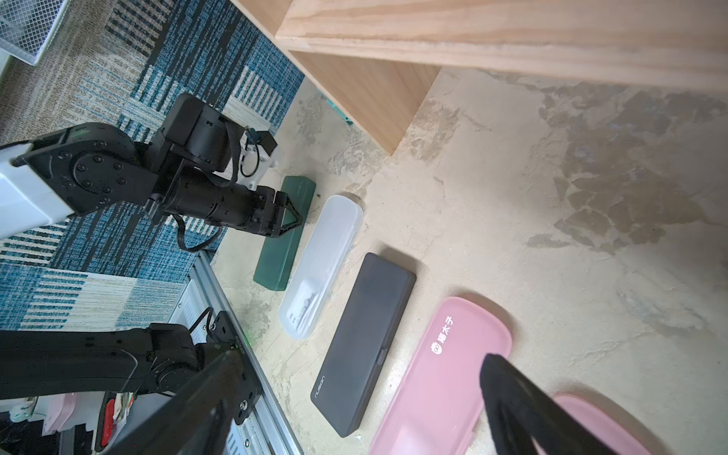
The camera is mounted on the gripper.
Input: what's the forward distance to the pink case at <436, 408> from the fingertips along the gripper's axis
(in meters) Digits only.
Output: 0.090
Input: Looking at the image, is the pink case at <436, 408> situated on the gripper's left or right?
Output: right
